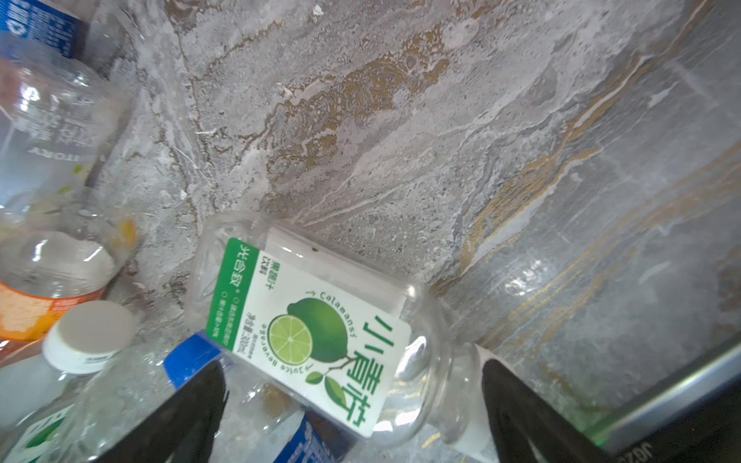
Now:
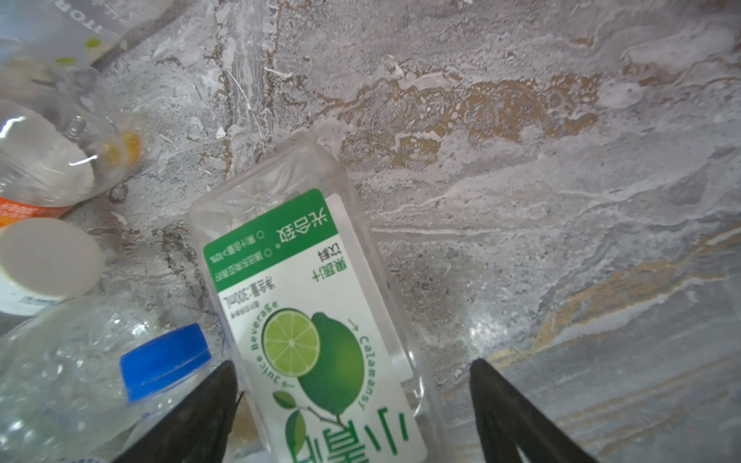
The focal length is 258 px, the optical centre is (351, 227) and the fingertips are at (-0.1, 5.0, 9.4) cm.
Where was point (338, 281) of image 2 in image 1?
[282, 276]
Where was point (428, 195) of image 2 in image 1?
[340, 180]
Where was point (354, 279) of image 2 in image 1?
[290, 266]
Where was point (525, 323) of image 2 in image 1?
[447, 252]
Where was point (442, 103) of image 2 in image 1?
[327, 103]
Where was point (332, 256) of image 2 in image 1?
[267, 265]
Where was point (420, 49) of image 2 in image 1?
[297, 68]
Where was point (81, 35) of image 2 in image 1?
[68, 167]
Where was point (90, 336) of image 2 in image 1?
[139, 375]
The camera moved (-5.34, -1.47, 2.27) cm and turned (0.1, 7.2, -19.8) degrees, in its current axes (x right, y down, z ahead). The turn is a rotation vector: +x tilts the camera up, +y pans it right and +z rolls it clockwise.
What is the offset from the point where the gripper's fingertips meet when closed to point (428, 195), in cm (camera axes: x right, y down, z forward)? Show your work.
Same point in image 1: (340, 180)
Lens distortion: small
Corrected for the turn = (340, 180) rotated by (-0.1, -7.2, 19.8) degrees = (325, 173)
Disparity in x = 325 − 428 = -103 px
Pixels from centre = 325 − 351 = -26 px
Depth = (focal length × move right − pixels from centre × move ahead) / disparity = (258 × (-5.34) − (-26) × 2.27) / (-103) = (-1377.72 − (-59.02)) / (-103) = -1318.7 / (-103) = 12.8 cm
Right of the camera = (x − centre x) × depth / focal length = (428 − 351) × 12.8 / 258 = 3.8 cm
Down from the camera = (y − centre y) × depth / focal length = (195 − 227) × 12.8 / 258 = -1.6 cm
Offset = (right, down, depth) − fingertips = (3.8, -1.6, 12.8) − (-0.1, 5.0, 9.4) = (3.9, -6.6, 3.4) cm
Between the fingers? no
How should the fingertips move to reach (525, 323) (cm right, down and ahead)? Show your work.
Same point in image 1: (447, 252)
Lens distortion: small
Corrected for the turn = (447, 252) rotated by (-0.1, -7.2, 19.8) degrees = (399, 276)
Disparity in x = 399 − 525 = -126 px
Pixels from centre = 399 − 351 = 48 px
Depth = (focal length × move right − pixels from centre × move ahead) / disparity = (258 × (-5.34) − 48 × 2.27) / (-126) = (-1377.72 − 108.96) / (-126) = -1486.68 / (-126) = 11.8 cm
Right of the camera ≈ 8.0 cm
Down from the camera ≈ 4.1 cm
Offset = (right, down, depth) − fingertips = (8.0, 4.1, 11.8) − (-0.1, 5.0, 9.4) = (8.1, -0.9, 2.4) cm
Between the fingers? no
